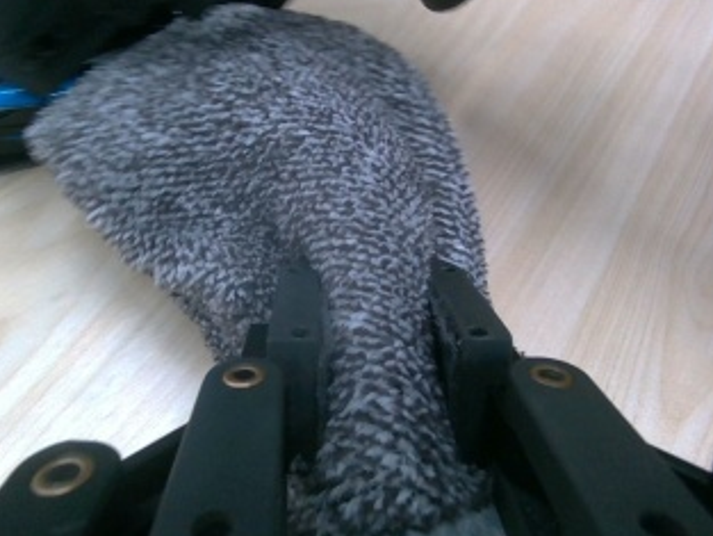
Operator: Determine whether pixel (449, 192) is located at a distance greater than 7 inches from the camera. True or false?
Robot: False.
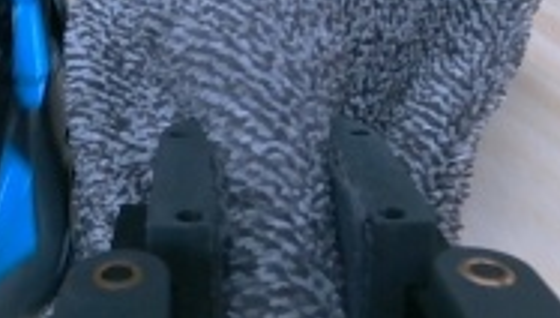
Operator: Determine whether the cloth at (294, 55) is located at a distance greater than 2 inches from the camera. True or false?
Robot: True.
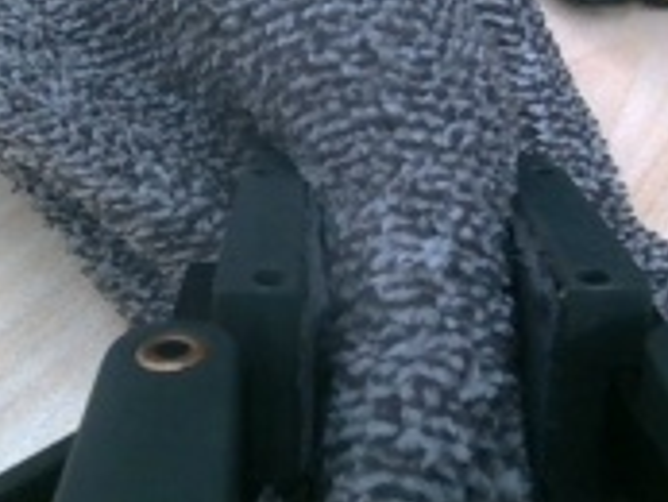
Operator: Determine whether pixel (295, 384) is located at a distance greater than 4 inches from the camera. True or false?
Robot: False.
